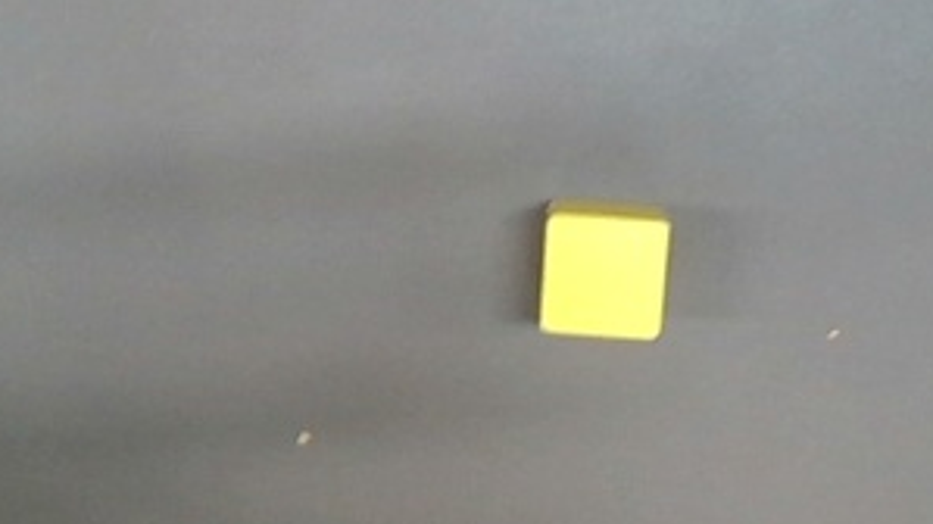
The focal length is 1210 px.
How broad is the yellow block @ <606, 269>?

around 5.1 centimetres

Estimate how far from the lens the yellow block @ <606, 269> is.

around 49.6 centimetres

